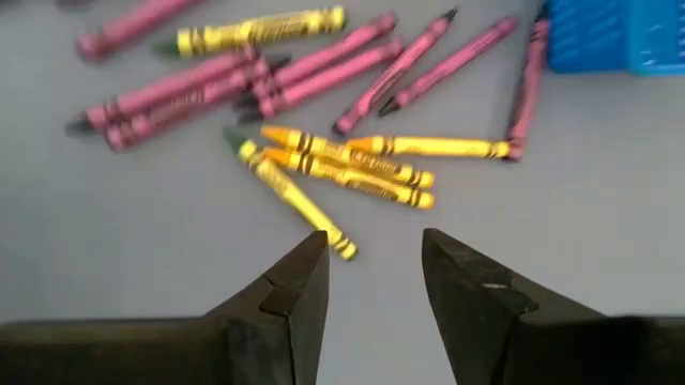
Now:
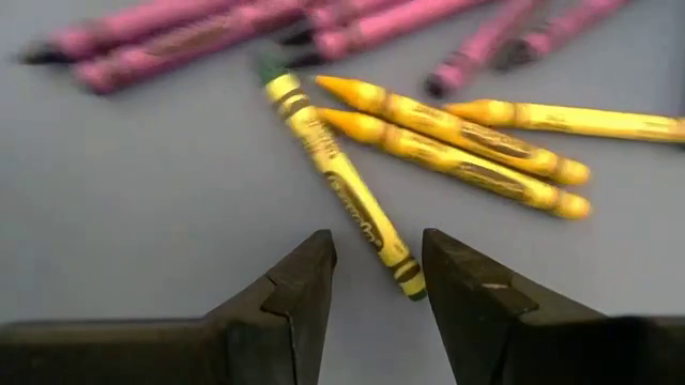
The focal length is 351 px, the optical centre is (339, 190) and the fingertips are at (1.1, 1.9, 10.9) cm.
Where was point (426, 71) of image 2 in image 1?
[332, 120]
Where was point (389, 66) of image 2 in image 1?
[307, 119]
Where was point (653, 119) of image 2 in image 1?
[475, 143]
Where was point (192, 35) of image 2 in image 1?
[177, 107]
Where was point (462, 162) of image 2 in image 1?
[356, 178]
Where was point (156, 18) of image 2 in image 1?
[154, 96]
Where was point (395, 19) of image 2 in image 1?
[307, 89]
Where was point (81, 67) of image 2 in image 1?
[106, 136]
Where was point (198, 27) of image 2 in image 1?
[182, 100]
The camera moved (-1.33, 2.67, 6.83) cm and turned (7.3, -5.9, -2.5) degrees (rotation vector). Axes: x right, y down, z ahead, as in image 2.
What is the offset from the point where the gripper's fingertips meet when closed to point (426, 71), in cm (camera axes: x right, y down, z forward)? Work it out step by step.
Match in image 1: (332, 120)
Lens distortion: small
Without the rotation = (332, 120) rotated by (-7.3, 5.9, 2.5) degrees = (370, 166)
Shift in y = 166 - 71 = 95 px
Pixels from centre = 166 - 190 = -24 px
Depth = (focal length × move down - pixels from centre × move ahead) / shift = (351 × 2.67 - (-24) × 6.83) / 95 = (937.17 - (-163.92)) / 95 = 1101.09 / 95 = 11.6 cm
Right of the camera = (x - centre x) × depth / focal length = (426 - 339) × 11.6 / 351 = 2.9 cm
Down from the camera = (y - centre y) × depth / focal length = (71 - 190) × 11.6 / 351 = -3.9 cm
Offset = (right, down, depth) - fingertips = (2.9, -3.9, 11.6) - (1.1, 1.9, 10.9) = (1.8, -5.8, 0.7) cm
Between the fingers? no
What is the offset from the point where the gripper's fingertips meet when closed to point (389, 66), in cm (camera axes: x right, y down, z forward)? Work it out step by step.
Match in image 1: (307, 119)
Lens distortion: small
Without the rotation = (307, 119) rotated by (-7.3, 5.9, 2.5) degrees = (346, 164)
Shift in y = 164 - 66 = 98 px
Pixels from centre = 164 - 190 = -26 px
Depth = (focal length × move down - pixels from centre × move ahead) / shift = (351 × 2.67 - (-26) × 6.83) / 98 = (937.17 - (-177.58)) / 98 = 1114.75 / 98 = 11.4 cm
Right of the camera = (x - centre x) × depth / focal length = (389 - 339) × 11.4 / 351 = 1.6 cm
Down from the camera = (y - centre y) × depth / focal length = (66 - 190) × 11.4 / 351 = -4.0 cm
Offset = (right, down, depth) - fingertips = (1.6, -4.0, 11.4) - (1.1, 1.9, 10.9) = (0.5, -5.9, 0.5) cm
Between the fingers? no
